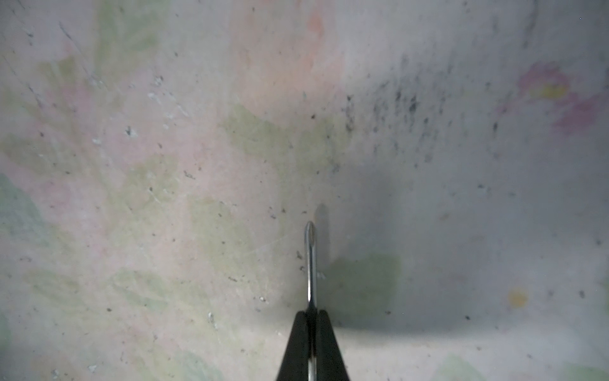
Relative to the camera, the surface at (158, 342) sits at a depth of 11.6 centimetres.
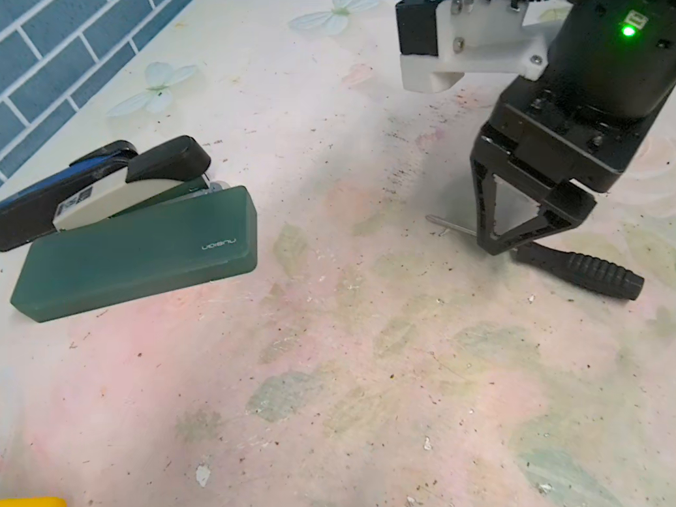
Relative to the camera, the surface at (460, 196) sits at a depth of 34.3 centimetres.
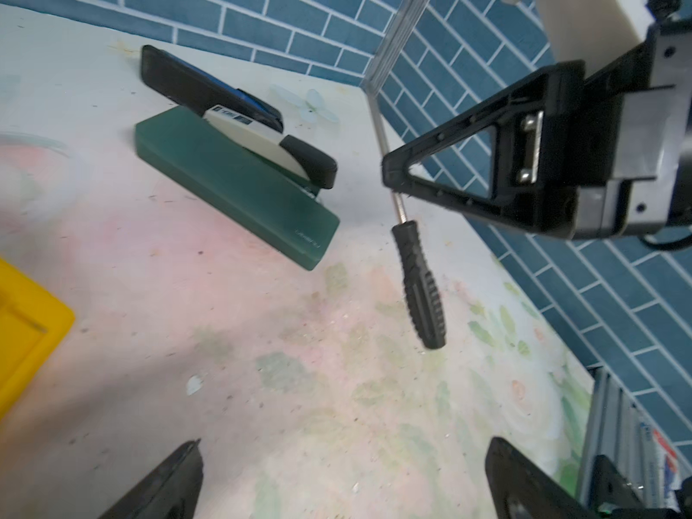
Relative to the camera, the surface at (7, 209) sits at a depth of 19.4 centimetres.
